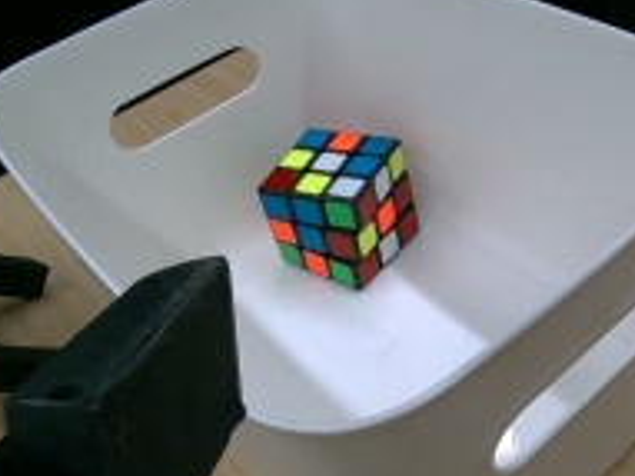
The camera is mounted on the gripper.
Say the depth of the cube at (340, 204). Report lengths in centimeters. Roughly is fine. 35
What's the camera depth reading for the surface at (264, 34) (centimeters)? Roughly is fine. 39
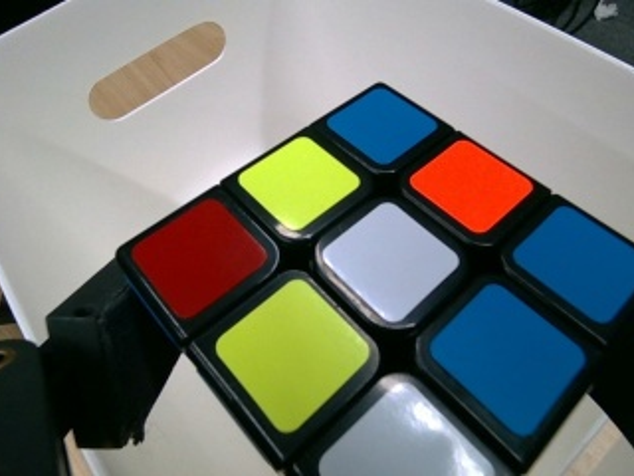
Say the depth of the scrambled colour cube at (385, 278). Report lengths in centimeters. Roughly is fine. 7
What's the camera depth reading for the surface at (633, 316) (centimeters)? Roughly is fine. 6
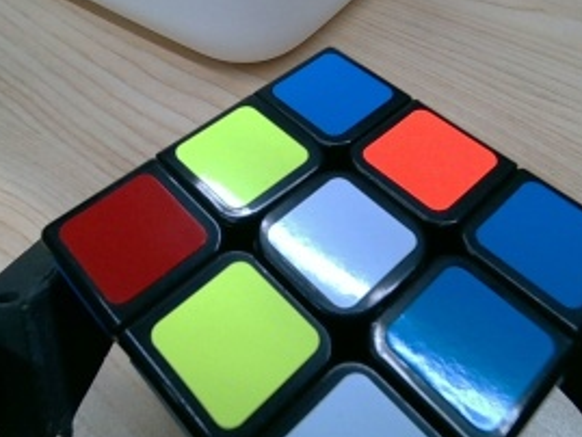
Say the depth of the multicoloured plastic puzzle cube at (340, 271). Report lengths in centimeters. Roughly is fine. 7
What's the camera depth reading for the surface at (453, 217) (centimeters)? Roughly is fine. 7
